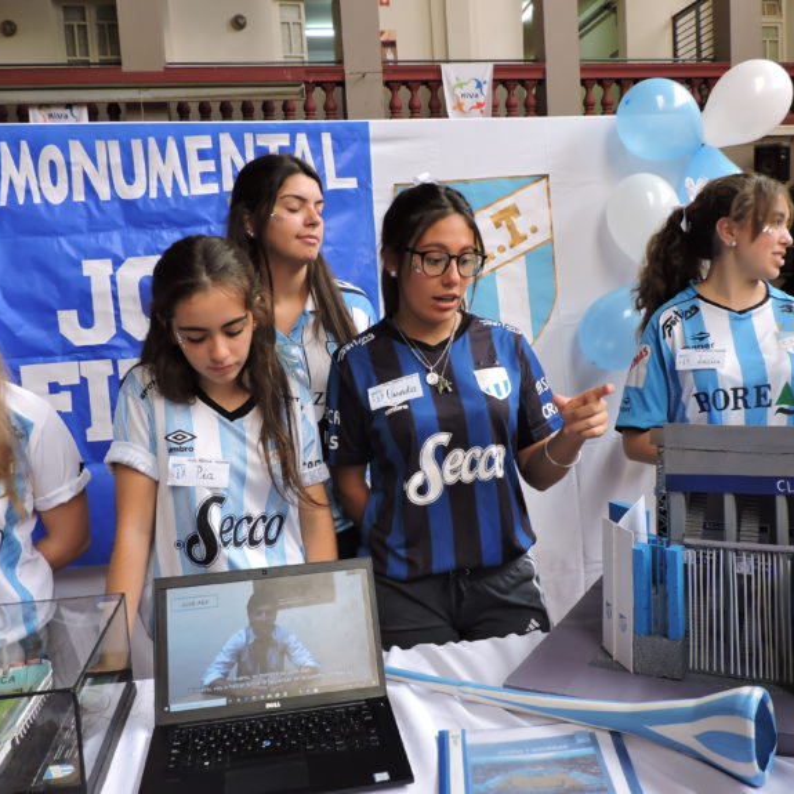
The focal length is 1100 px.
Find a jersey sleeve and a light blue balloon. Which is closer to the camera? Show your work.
Jersey sleeve: at (345, 416), depth ≈ 185.4 cm
Light blue balloon: at (659, 120), depth ≈ 277.7 cm
Depths: 185.4 < 277.7
Closer to the camera: jersey sleeve
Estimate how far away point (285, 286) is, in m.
2.15
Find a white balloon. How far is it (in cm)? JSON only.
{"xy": [746, 104], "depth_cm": 298.4}
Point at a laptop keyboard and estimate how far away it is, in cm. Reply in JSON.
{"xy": [272, 736], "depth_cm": 124.6}
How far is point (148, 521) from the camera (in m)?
1.73
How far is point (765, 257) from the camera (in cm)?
216.3
